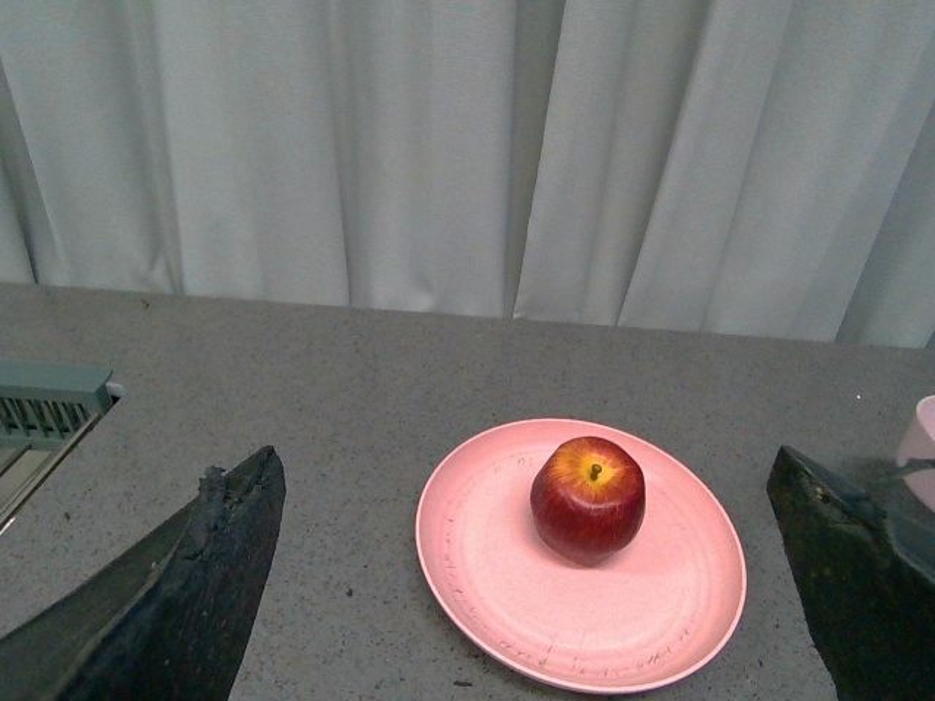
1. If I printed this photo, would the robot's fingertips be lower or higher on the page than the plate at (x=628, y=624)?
higher
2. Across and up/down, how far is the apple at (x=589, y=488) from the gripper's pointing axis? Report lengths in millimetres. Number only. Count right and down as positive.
(+71, +199)
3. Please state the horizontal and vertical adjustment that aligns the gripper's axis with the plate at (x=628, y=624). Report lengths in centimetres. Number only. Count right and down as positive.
(+9.6, +27.2)
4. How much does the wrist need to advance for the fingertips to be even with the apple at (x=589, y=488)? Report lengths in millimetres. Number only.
211
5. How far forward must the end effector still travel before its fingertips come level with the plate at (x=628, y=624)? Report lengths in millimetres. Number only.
162
